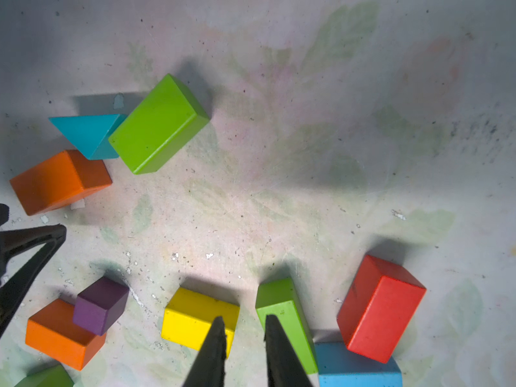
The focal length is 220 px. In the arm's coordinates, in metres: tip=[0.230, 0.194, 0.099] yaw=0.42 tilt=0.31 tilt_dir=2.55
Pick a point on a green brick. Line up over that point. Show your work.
Green brick: pixel (159, 123)
Where the gripper would land: (257, 241)
Gap right in the picture ≈ -0.063 m
Gap up in the picture ≈ 0.084 m
Picture right, in the arm's axes = (cos(yaw), sin(yaw)) = (cos(0.42), sin(0.42)) = (0.913, 0.408)
Picture up, in the arm's axes = (-sin(yaw), cos(yaw)) = (-0.408, 0.913)
Move = gap right × picture right + gap up × picture up = -0.063 × (0.913, 0.408) + 0.084 × (-0.408, 0.913) = (-0.092, 0.051) m
New position = tip + move = (0.230, 0.194) + (-0.092, 0.051) = (0.138, 0.245) m
Length of the move = √((-0.092)² + 0.051²) = 0.105 m
Lined up before the move (within 0.02 m)? 0.105 ≥ 0.02, so no
